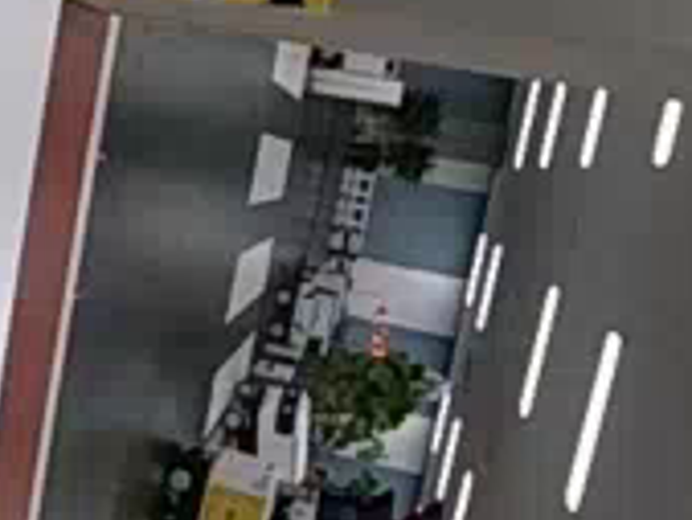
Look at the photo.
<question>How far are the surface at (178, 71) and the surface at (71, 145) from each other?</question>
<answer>approx. 4.1 feet</answer>
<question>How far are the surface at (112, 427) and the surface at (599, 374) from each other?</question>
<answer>approx. 11.9 feet</answer>
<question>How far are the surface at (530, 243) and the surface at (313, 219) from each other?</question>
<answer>approx. 8.7 feet</answer>
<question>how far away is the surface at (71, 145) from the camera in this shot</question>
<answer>approx. 9.3 feet</answer>
